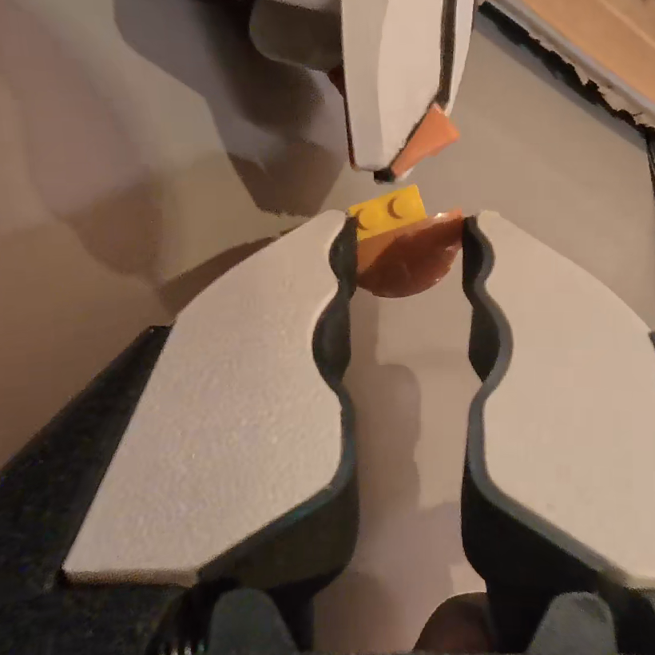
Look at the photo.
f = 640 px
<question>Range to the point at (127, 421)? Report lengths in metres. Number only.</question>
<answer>0.084</answer>
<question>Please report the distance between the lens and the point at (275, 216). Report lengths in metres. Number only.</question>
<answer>0.175</answer>
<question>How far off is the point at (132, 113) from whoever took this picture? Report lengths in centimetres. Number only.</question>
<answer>16.6</answer>
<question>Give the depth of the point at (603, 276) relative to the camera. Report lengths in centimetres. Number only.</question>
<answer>22.6</answer>
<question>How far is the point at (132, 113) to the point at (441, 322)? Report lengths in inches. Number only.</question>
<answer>4.0</answer>
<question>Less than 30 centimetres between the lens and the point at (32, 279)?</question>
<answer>Yes.</answer>
